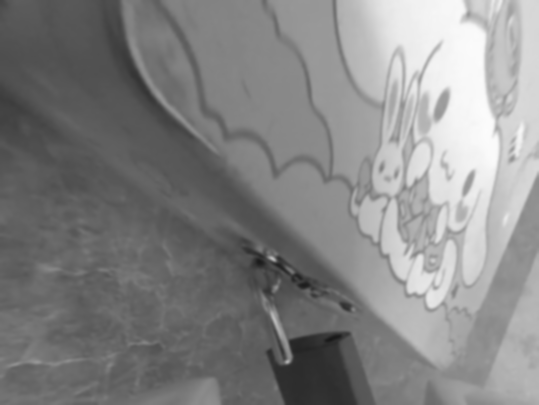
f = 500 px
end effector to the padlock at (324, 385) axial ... 0.02 m
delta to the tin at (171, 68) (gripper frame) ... 0.02 m to the left / 0.06 m up / 0.01 m back
